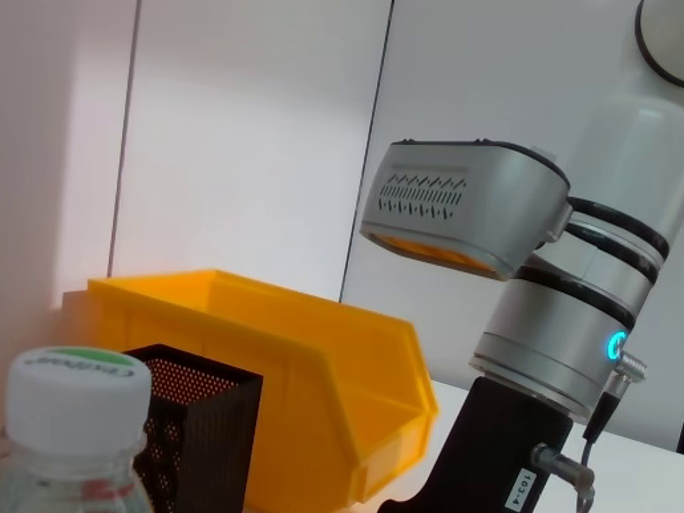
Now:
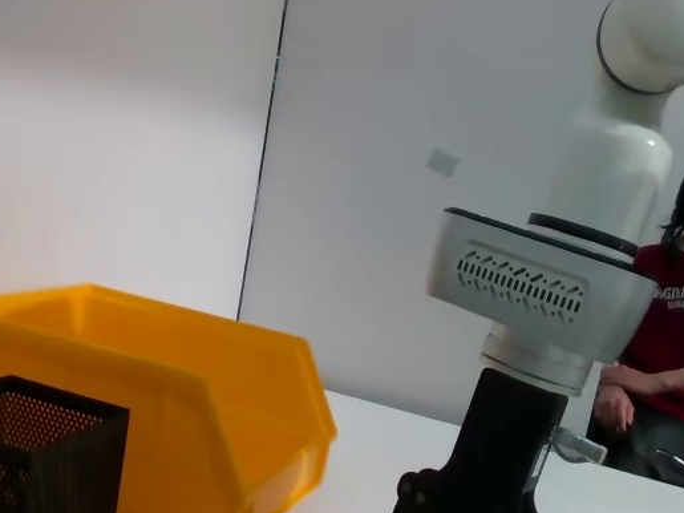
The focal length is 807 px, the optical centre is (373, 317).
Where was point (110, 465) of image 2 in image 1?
[246, 423]
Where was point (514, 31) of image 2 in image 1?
[615, 27]
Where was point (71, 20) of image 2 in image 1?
[205, 27]
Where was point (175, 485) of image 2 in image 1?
[297, 448]
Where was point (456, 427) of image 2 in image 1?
hidden
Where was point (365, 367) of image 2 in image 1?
[461, 356]
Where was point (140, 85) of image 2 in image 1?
[261, 86]
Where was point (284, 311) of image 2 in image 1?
[383, 301]
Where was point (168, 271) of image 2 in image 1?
[279, 260]
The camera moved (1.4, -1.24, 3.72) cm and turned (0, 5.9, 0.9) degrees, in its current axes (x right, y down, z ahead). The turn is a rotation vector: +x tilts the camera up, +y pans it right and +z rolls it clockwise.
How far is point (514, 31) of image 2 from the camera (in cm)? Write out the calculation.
In image 1: (615, 27)
Lens distortion: small
With the camera's turn undone = (615, 27) rotated by (0, -5.9, -0.9) degrees = (522, 31)
Parallax in x = 522 - 514 = 8 px, too small to triangulate
Estimated depth ≈ 81.1 cm
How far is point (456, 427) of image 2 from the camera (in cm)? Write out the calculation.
In image 1: hidden, so can't triangulate
Estimated depth ≈ 85.4 cm
